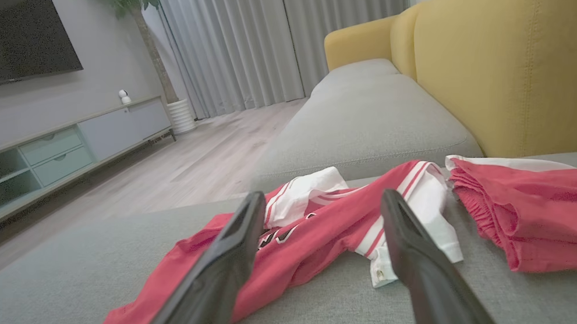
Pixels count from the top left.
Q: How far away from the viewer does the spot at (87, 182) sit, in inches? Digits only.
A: 99.2
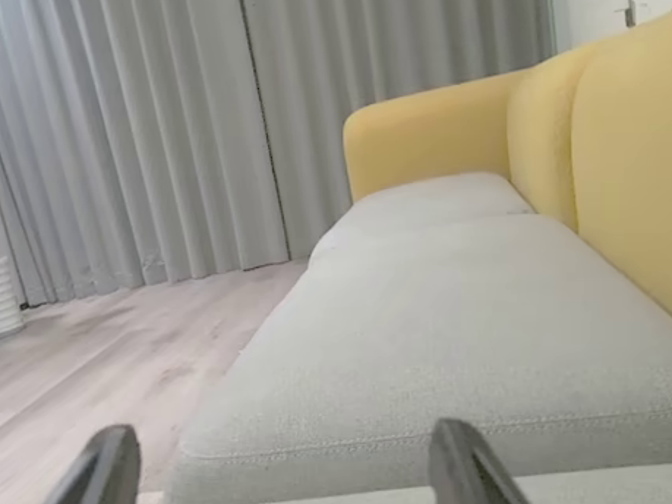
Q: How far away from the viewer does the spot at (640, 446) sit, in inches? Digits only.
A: 24.0
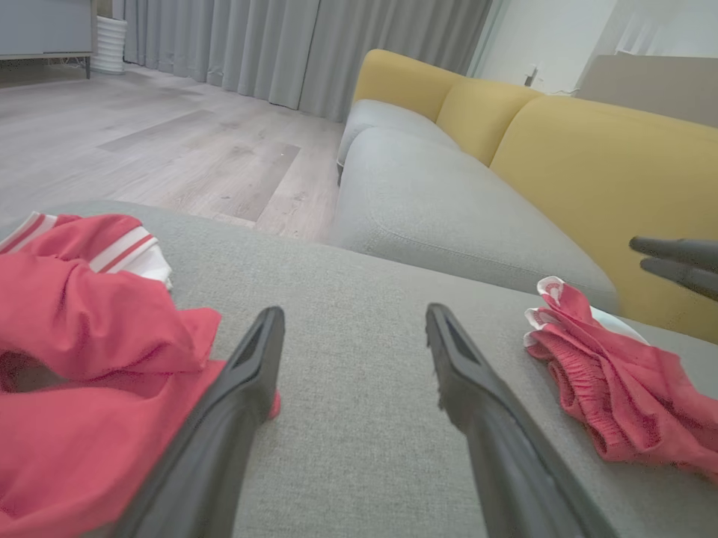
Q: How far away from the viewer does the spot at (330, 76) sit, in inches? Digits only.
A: 136.0
